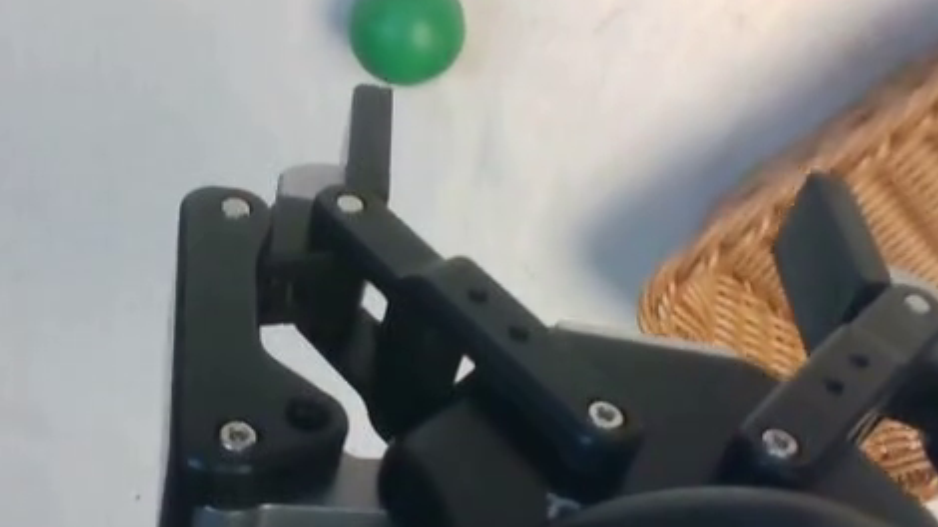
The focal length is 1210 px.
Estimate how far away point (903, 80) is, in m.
0.47
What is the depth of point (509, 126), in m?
0.52
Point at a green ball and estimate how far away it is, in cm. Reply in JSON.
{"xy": [408, 22], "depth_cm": 44.6}
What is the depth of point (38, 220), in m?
0.56
